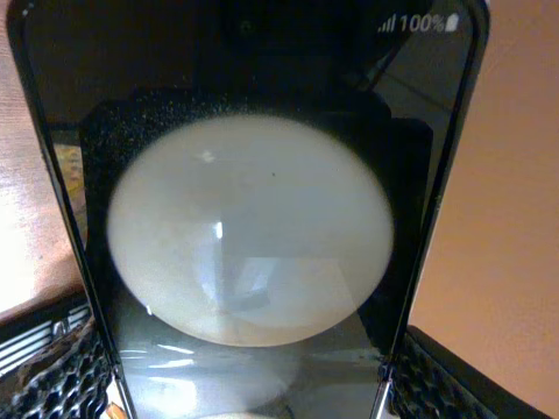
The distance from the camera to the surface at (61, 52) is 2.3 in.
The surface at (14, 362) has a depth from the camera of 15.2 in.
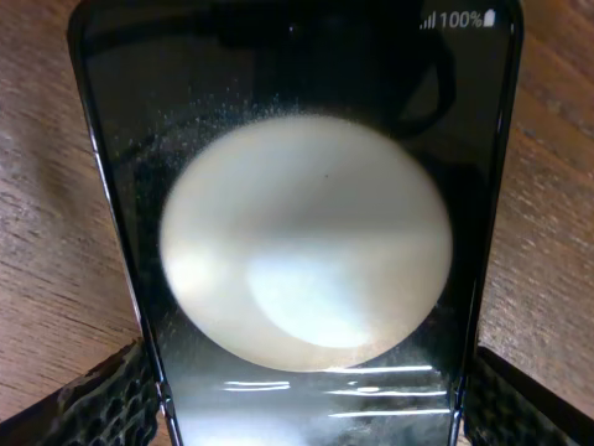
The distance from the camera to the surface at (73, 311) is 4.0 in.
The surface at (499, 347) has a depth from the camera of 4.0 in.
